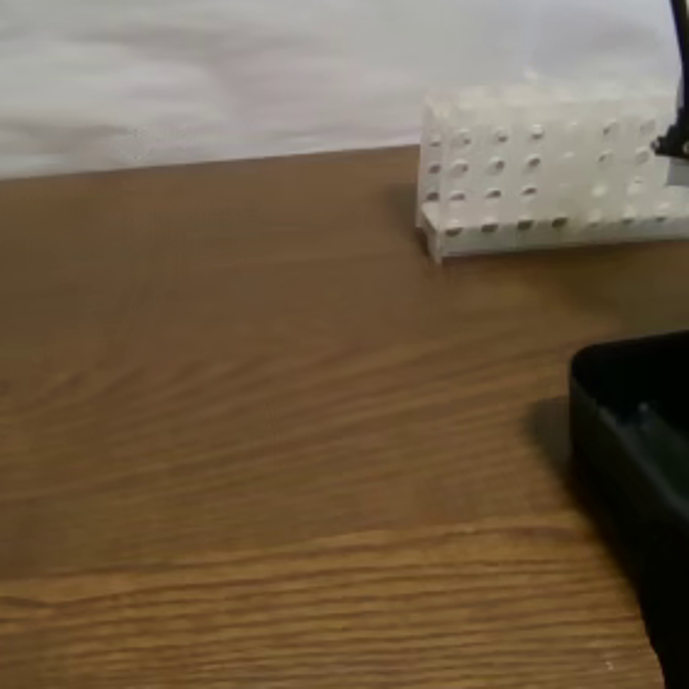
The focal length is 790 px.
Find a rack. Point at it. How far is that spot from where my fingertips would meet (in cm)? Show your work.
Where the fingertips would meet: at (248, 547), depth ≈ 9.6 cm
Rack: at (555, 174), depth ≈ 47.2 cm
Ahead = object depth - fingertip depth = 47.2 - 9.6 = 37.6 cm
Right of the fingertips ≈ 18.4 cm
Down from the fingertips ≈ -8.3 cm
Straight-line distance = sqrt(ahead^2 + right^2 + down^2) = sqrt(37.6^2 + 18.4^2 + (-8.3)^2) = 42.7 cm
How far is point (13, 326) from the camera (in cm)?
45.3
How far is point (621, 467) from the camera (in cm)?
29.8
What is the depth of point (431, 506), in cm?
32.4
